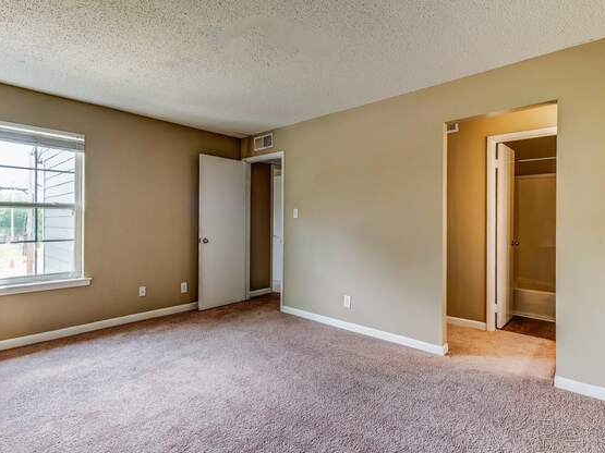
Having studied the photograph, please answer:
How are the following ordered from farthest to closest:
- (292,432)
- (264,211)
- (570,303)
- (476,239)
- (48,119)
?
(264,211) → (476,239) → (48,119) → (570,303) → (292,432)

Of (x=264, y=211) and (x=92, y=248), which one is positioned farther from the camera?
(x=264, y=211)

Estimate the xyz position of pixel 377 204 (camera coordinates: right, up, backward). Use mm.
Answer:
(743, 223, -3526)

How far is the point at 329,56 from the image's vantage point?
2.53 metres

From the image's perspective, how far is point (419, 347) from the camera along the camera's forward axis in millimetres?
3215

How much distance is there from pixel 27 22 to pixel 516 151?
16.6ft

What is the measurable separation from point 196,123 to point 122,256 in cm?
181

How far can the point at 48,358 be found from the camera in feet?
9.12

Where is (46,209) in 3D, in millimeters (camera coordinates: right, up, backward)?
(-2482, 163, -3234)

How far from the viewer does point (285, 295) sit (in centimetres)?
438

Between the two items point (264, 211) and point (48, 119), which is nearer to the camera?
point (48, 119)

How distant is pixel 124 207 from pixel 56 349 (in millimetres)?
1533

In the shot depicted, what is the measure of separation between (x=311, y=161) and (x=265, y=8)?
2227 mm

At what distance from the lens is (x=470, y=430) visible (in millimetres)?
1979

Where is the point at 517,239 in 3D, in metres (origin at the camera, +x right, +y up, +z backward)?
(2.76, -0.16, -4.67)

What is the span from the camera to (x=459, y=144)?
13.0 feet

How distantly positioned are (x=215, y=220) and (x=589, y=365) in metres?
3.86

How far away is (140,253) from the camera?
391 cm

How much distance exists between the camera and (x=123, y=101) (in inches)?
135

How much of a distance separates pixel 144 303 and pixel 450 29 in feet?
12.8

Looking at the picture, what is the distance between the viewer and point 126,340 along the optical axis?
3.26 meters

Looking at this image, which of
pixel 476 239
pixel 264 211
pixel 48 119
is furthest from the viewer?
pixel 264 211

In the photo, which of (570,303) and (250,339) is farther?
(250,339)
